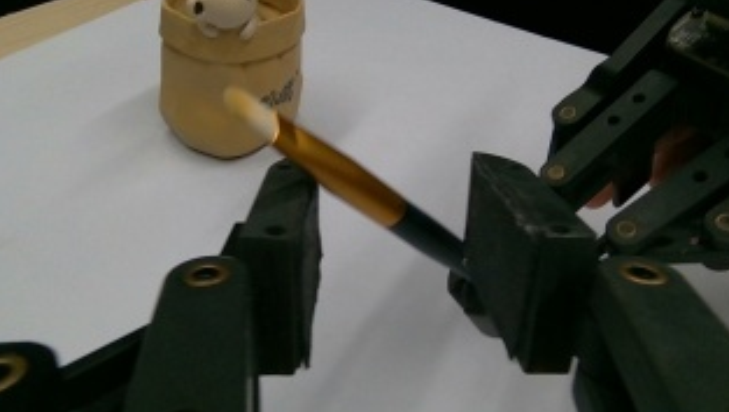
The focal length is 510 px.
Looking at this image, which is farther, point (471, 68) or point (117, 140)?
point (471, 68)

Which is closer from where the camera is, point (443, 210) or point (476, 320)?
point (476, 320)

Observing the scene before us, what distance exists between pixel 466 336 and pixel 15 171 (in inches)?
9.55

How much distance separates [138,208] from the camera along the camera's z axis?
0.831 ft

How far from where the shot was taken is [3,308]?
204 millimetres

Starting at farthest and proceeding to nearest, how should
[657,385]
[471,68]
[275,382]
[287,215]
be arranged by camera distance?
1. [471,68]
2. [275,382]
3. [287,215]
4. [657,385]

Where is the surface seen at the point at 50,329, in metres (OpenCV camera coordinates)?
(-0.126, 0.049, 0.201)

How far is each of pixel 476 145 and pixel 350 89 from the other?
0.10 metres

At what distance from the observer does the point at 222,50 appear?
242 millimetres

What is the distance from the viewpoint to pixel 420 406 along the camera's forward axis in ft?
0.65

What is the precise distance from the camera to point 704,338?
0.199 ft

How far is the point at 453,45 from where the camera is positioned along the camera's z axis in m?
0.43

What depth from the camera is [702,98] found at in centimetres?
15.4

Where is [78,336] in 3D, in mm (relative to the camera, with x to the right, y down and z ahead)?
(-114, 52, 200)

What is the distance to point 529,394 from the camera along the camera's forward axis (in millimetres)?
207

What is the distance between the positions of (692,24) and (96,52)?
1.165ft

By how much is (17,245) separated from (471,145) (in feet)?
0.84

